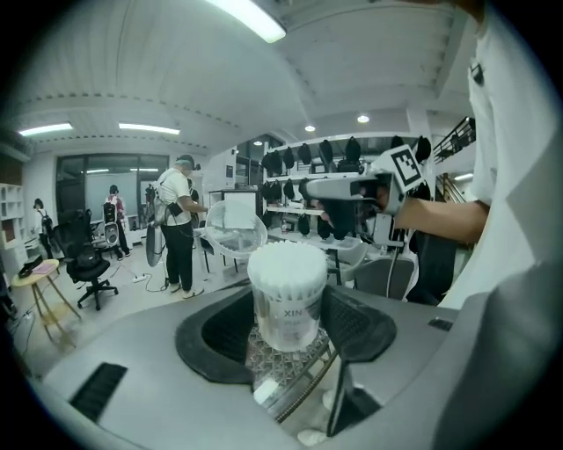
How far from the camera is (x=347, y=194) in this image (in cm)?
17.2

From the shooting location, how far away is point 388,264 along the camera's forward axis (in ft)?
2.419

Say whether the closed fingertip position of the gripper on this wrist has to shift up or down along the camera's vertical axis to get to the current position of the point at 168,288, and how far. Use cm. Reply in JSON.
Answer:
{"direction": "down", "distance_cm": 86.5}

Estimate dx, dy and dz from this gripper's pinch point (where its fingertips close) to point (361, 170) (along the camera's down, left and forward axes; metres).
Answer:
(-0.155, -0.139, 0.114)

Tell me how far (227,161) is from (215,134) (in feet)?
5.557

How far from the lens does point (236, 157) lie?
498.6 centimetres

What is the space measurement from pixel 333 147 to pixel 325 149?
289 millimetres

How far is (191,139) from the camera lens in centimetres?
301.4

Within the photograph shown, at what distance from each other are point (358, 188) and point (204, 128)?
394.2cm

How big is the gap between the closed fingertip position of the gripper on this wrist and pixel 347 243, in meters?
1.594

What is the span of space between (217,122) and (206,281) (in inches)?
126.50

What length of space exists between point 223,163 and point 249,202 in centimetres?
421.2

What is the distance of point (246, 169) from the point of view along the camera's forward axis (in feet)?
18.661

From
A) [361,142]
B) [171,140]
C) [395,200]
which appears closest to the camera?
[395,200]

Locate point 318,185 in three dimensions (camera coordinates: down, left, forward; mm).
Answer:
(-52, -48, 180)

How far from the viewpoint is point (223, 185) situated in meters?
4.601

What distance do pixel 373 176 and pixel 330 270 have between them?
0.971m

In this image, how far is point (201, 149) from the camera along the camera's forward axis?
3.740 metres

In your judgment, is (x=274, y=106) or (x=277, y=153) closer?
(x=277, y=153)

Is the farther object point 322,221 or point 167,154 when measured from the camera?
point 167,154

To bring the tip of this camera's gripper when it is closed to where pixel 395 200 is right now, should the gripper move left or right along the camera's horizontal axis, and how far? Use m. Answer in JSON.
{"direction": "right", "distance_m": 0.154}

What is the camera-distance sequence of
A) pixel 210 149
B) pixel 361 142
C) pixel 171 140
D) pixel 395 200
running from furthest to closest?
pixel 210 149 → pixel 171 140 → pixel 361 142 → pixel 395 200

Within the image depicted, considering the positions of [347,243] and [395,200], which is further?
[347,243]

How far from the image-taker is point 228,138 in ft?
10.645

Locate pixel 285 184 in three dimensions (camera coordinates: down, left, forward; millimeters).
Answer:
(-506, -9, 1687)

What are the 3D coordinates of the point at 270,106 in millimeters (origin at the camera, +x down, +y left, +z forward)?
(-2173, 266, 2006)

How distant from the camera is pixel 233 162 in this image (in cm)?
487.5
